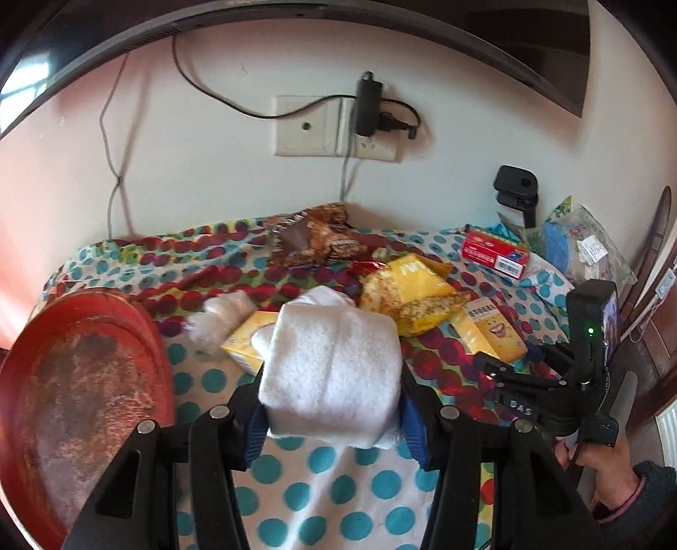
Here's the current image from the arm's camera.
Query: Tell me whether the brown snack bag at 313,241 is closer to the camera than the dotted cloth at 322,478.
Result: Nope
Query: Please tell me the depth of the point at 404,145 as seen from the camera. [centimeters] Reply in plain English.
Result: The point at 404,145 appears at a camera distance of 31.3 centimeters.
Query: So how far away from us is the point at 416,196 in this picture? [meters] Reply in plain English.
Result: From the lens, the point at 416,196 is about 0.373 meters away.
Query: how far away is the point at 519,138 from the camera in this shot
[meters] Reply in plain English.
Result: The range from the camera to the point at 519,138 is 0.297 meters.
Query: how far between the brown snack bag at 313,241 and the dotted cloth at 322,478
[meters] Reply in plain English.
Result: distance from the brown snack bag at 313,241 to the dotted cloth at 322,478 is roughly 0.233 meters
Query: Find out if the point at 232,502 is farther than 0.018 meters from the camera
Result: Yep
